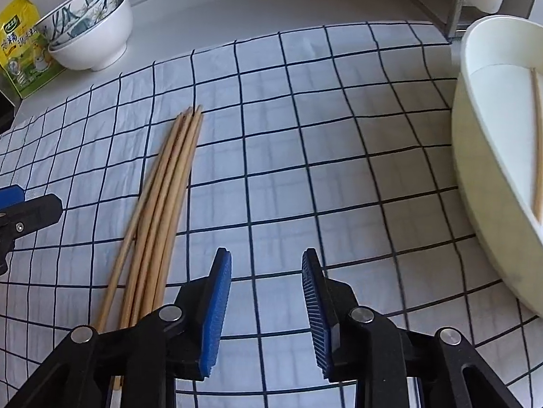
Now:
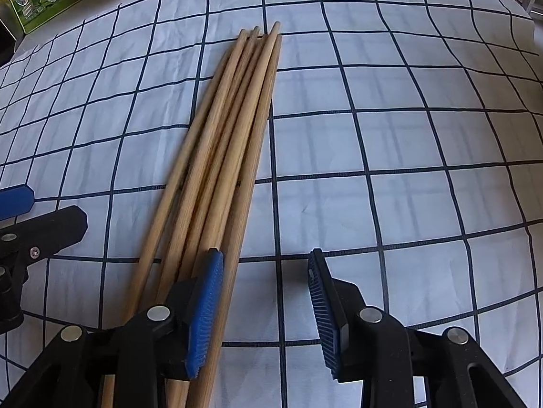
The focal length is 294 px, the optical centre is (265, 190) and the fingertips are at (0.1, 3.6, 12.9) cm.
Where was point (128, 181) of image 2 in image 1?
[102, 235]
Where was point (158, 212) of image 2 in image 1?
[119, 255]
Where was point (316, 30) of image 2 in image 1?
[231, 104]
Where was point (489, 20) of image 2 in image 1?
[398, 58]
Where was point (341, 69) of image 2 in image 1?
[243, 139]
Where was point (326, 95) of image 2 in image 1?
[228, 165]
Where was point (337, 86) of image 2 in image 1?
[238, 156]
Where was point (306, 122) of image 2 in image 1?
[211, 189]
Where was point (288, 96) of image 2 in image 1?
[202, 168]
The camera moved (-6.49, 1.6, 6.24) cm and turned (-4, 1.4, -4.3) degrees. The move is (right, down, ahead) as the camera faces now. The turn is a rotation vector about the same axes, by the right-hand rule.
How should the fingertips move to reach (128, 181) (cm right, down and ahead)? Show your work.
Same point in image 1: (102, 235)
Lens distortion: too large to triangulate
Depth by eye ≈ 14.4 cm
Right of the camera ≈ -7.3 cm
Down from the camera ≈ -0.4 cm
Offset = (right, down, depth) − fingertips = (-7.3, -0.4, 14.4) − (0.1, 3.6, 12.9) = (-7.4, -4.0, 1.5) cm
Between the fingers? no
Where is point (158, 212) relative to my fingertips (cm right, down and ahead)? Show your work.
Same point in image 1: (119, 255)
Lens distortion: too large to triangulate
Depth by eye ≈ 13.1 cm
Right of the camera ≈ -5.0 cm
Down from the camera ≈ 1.1 cm
Offset = (right, down, depth) − fingertips = (-5.0, 1.1, 13.1) − (0.1, 3.6, 12.9) = (-5.1, -2.5, 0.2) cm
Between the fingers? no
